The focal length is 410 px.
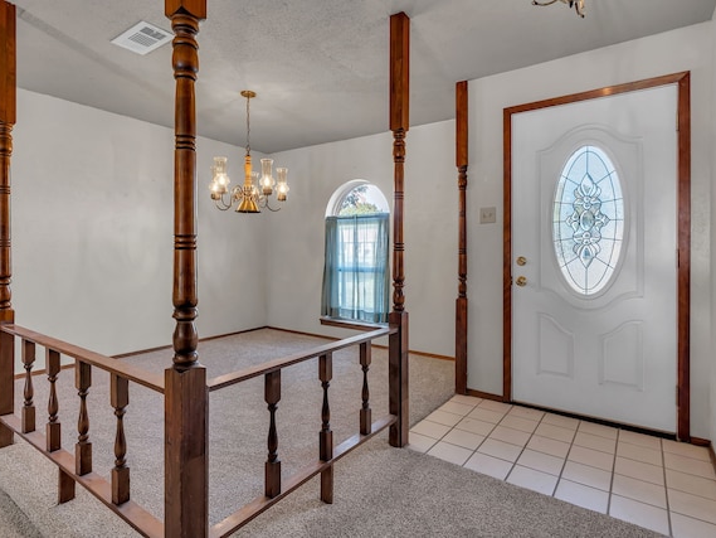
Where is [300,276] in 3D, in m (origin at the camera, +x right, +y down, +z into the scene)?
(-0.81, 0.11, 5.74)

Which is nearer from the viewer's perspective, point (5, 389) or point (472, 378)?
point (5, 389)

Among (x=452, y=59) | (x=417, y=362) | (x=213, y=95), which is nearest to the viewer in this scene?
(x=452, y=59)

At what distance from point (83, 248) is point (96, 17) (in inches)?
93.4

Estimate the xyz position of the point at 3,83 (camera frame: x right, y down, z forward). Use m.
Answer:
(-1.99, -1.03, 2.29)

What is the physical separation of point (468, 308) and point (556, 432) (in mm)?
1091

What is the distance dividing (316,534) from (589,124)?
298 centimetres

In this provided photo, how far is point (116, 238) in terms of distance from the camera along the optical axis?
4.33 metres

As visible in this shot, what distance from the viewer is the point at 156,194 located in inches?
184

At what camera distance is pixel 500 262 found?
3.27m

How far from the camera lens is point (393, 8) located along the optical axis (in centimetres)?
239

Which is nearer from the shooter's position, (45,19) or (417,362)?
(45,19)

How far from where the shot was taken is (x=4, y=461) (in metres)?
2.22

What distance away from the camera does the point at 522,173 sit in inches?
124

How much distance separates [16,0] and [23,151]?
70.1 inches

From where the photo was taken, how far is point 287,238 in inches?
231

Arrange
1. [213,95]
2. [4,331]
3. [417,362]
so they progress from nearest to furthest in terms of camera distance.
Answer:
[4,331] < [213,95] < [417,362]

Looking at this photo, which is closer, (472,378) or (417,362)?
(472,378)

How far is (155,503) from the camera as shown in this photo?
190 cm

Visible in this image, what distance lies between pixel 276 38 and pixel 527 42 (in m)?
1.67

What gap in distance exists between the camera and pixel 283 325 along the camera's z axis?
5.93 m

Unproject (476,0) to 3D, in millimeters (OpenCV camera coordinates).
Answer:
(663, -1506, 2342)

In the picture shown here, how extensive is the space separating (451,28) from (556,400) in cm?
264
